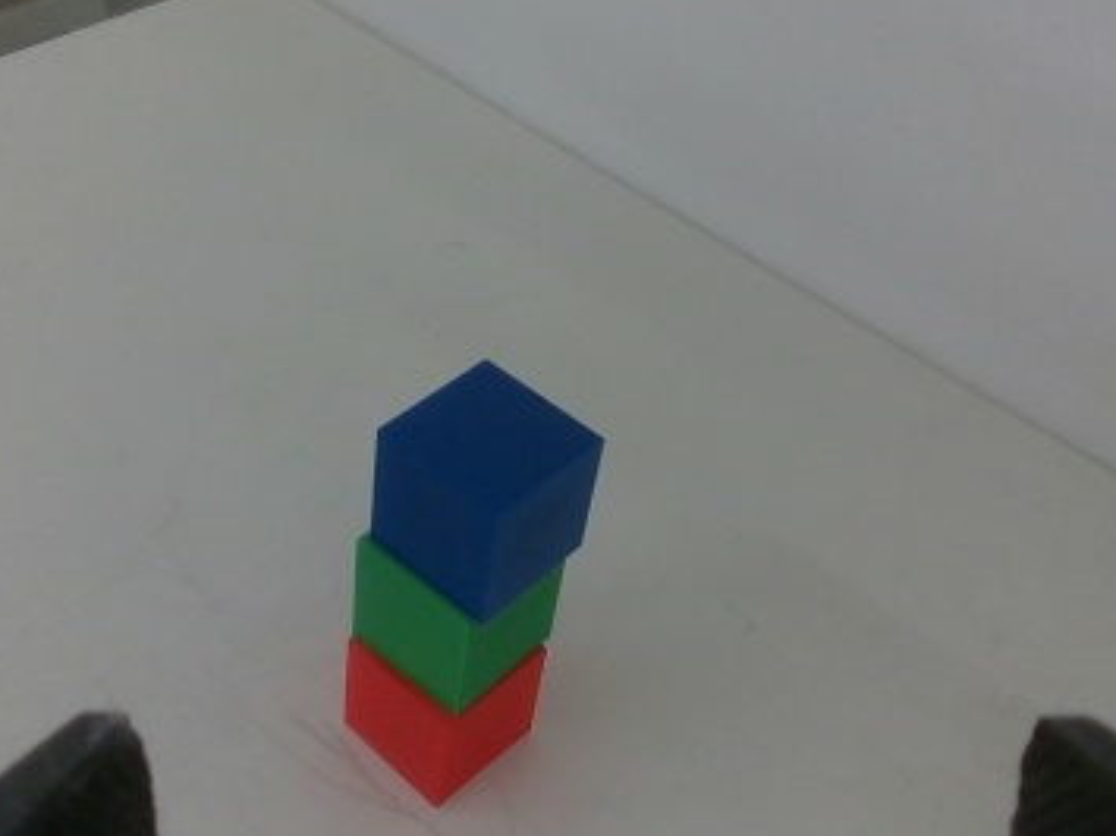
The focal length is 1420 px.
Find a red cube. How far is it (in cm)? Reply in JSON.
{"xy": [435, 743], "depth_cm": 49.5}
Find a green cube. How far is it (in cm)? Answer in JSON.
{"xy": [447, 652], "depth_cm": 46.1}
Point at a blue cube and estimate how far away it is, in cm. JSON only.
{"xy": [485, 457], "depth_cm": 42.6}
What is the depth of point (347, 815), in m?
0.511
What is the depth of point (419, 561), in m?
0.450
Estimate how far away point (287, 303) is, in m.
0.697
